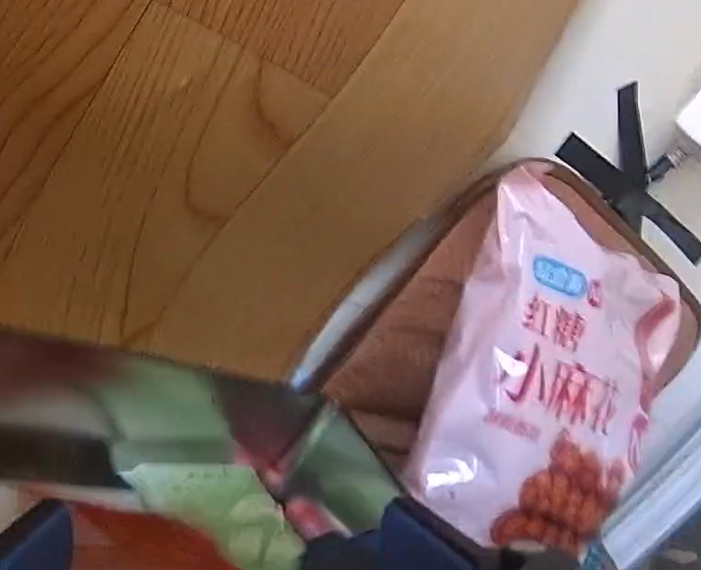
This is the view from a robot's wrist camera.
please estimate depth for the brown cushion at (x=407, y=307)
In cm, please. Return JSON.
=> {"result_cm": 40.1}
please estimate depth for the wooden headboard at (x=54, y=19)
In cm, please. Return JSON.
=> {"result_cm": 23.3}
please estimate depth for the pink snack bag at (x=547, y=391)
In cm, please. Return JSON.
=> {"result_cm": 36.4}
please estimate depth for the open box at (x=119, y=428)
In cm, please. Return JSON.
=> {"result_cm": 20.5}
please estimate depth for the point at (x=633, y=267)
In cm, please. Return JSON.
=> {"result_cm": 41.8}
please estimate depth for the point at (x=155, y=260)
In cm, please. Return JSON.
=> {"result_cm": 32.7}
